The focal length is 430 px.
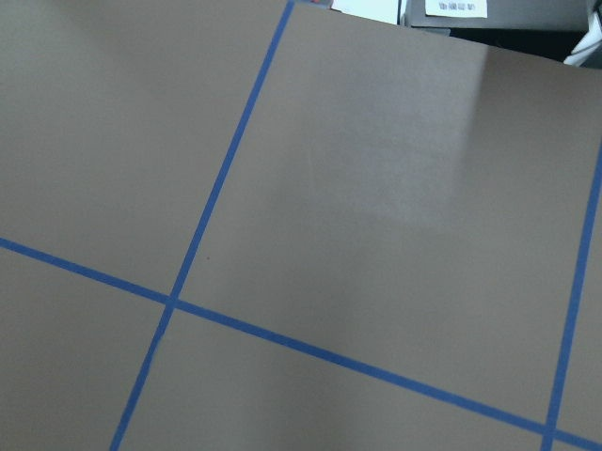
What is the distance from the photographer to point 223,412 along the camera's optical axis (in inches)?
17.40

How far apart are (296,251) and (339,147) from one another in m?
0.13

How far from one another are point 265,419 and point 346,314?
133 mm

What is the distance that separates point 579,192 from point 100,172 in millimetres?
545

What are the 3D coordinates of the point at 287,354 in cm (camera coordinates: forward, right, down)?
(45.2, -1.5, 13.6)

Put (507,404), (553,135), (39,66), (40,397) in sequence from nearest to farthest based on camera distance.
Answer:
(507,404), (40,397), (553,135), (39,66)

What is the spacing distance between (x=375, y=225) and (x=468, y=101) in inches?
7.33

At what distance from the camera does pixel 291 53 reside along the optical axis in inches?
21.23

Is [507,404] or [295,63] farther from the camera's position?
[295,63]

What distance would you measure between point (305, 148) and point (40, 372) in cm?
37.8

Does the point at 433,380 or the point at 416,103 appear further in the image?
the point at 416,103

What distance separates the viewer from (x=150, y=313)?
1.548 ft

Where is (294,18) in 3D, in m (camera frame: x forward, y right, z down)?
(0.551, -0.009, -0.261)

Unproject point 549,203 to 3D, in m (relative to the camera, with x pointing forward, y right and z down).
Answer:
(0.473, 0.269, -0.023)

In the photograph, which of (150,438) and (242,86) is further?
(242,86)

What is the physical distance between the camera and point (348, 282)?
46.6 cm

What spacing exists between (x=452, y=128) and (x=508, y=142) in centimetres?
6.3

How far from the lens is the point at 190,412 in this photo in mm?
444

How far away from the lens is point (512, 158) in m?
0.49

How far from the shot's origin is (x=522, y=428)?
16.57 inches

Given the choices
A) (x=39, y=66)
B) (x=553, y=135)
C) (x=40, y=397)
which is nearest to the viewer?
(x=40, y=397)

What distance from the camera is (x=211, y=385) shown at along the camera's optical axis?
449 mm

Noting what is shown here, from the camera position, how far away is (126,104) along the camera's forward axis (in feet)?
1.76
